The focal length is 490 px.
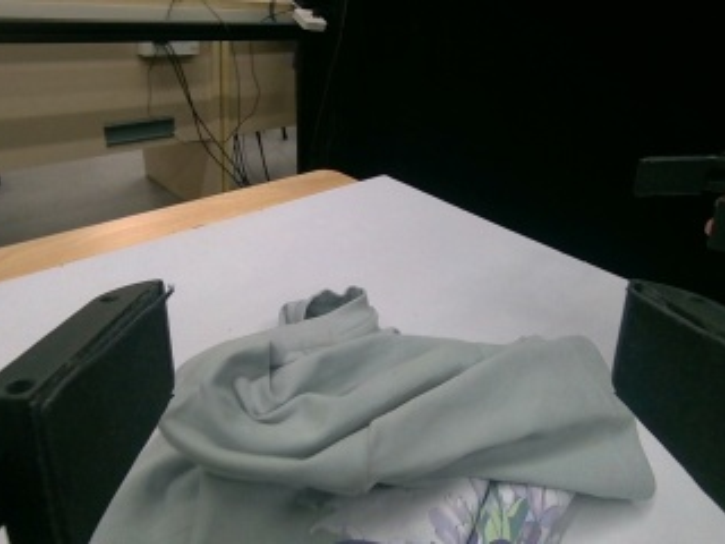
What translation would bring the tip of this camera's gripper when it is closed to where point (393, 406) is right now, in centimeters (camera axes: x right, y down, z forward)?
(0.9, 5.4, 10.8)

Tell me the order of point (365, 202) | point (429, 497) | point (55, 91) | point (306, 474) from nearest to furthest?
point (306, 474)
point (429, 497)
point (365, 202)
point (55, 91)

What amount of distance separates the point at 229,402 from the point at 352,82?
1.126m

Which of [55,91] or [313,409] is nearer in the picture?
[313,409]

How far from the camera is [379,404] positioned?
0.715 ft

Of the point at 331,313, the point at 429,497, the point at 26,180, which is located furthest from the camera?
the point at 26,180

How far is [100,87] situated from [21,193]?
0.722 metres

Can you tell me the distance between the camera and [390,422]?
21.0 centimetres

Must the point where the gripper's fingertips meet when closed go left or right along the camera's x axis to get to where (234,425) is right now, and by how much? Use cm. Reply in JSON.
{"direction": "left", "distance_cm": 5.8}

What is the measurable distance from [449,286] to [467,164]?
0.622 m

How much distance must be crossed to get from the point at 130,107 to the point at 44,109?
0.216 metres

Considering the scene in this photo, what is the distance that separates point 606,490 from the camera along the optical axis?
246 mm

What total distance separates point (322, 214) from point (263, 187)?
134mm

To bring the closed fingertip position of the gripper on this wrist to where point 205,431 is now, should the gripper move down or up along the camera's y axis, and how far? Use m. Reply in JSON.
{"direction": "down", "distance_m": 0.059}

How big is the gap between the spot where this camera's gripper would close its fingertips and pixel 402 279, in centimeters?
31.7

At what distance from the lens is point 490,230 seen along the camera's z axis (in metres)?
0.542

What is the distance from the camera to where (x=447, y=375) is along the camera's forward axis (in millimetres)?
242

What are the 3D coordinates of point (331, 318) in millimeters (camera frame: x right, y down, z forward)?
(-19, 28, 297)

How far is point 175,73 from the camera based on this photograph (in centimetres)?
138.7

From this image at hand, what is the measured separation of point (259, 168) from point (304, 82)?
664 millimetres

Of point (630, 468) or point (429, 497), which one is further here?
point (630, 468)

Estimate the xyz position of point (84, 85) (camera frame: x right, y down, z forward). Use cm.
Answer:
(-72.8, -49.1, 124.1)

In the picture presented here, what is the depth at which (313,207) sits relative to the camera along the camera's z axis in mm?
538

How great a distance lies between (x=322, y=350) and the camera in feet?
0.815

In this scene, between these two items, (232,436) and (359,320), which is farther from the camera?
(359,320)

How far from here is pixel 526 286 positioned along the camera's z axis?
44.3 centimetres

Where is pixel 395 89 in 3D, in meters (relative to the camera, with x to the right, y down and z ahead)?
(0.072, -0.407, 1.097)
